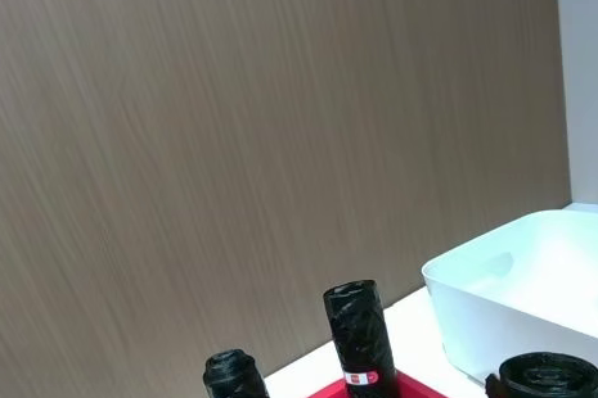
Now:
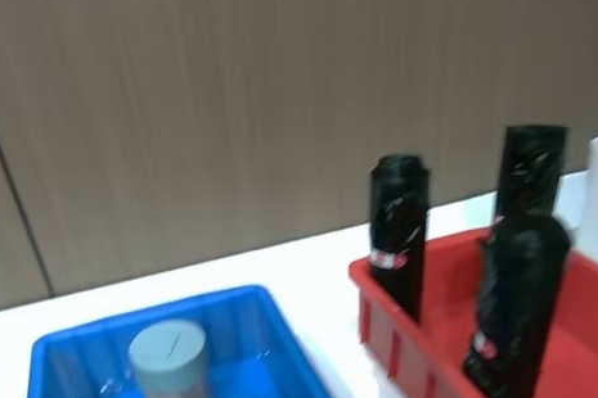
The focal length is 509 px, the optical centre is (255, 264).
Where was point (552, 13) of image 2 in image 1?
[367, 155]
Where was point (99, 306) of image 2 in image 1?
out of view
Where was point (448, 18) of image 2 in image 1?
[275, 186]
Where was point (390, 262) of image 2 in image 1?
out of view
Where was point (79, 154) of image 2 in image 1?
out of view
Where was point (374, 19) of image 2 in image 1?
[208, 206]
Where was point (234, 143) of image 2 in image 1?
[107, 345]
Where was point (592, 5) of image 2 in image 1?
[399, 140]
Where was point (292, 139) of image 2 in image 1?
[164, 325]
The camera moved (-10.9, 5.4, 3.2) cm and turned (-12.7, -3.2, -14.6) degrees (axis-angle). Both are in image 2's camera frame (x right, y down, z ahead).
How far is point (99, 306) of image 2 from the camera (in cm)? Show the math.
In image 1: out of view, so can't triangulate
Estimated depth ~ 52.6 cm
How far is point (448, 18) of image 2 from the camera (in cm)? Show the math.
In image 1: (275, 186)
Lens distortion: small
Without the rotation = (275, 186) rotated by (12.7, 3.2, 14.6) degrees = (341, 77)
Disparity in x = 341 - 448 = -107 px
Pixels from centre = 341 - 255 = 86 px
Depth = (focal length * move right - pixels from centre * move ahead) / disparity = (509 * (-10.9) - 86 * 3.2) / (-107) = (-5548.1 - 275.2) / (-107) = -5823.3 / (-107) = 54.4 cm
